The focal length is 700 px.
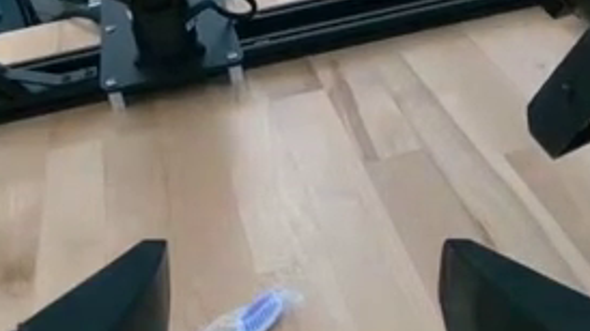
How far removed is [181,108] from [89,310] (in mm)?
523

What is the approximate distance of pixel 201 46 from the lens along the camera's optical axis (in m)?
0.612

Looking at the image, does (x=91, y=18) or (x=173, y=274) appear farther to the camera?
(x=91, y=18)

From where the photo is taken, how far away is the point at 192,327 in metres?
0.406

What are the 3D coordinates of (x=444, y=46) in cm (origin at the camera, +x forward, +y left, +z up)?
(62.5, -13.1, 10.6)

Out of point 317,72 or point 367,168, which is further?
point 317,72

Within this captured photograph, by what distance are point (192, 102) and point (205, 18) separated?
0.094 meters

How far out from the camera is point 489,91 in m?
0.560

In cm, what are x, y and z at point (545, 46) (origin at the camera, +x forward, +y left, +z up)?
(60.5, -21.1, 10.2)

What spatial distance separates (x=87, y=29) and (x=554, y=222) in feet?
1.668

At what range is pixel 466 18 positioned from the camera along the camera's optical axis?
654 millimetres

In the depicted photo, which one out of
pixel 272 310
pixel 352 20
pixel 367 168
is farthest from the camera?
pixel 352 20

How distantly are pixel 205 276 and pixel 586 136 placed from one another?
10.09 inches

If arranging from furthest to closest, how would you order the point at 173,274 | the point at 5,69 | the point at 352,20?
the point at 352,20, the point at 5,69, the point at 173,274

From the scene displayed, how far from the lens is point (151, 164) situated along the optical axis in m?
0.535

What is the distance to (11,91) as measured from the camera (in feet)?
1.949

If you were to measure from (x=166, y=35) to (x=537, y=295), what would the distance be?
542 mm

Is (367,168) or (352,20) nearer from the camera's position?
(367,168)

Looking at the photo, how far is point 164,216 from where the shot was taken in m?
0.485

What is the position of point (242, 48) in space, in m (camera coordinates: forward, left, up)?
(0.627, 0.049, 0.106)

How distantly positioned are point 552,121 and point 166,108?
39.6 centimetres

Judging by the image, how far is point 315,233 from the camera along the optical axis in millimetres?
457

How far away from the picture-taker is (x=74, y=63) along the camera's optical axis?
64.0 centimetres
